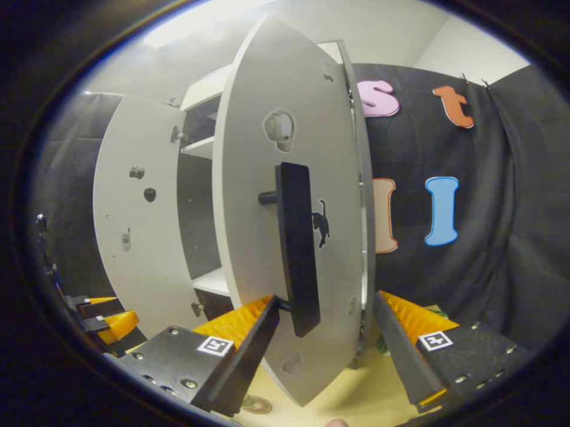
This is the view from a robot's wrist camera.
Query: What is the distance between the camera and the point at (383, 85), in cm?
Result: Approx. 51.3 centimetres.
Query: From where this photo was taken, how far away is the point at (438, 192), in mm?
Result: Approx. 510 millimetres.
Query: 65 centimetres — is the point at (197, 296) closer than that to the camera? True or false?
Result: True.
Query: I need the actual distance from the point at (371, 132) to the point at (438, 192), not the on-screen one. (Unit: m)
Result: Approx. 0.352 metres.
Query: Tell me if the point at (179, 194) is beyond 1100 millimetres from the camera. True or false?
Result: False.
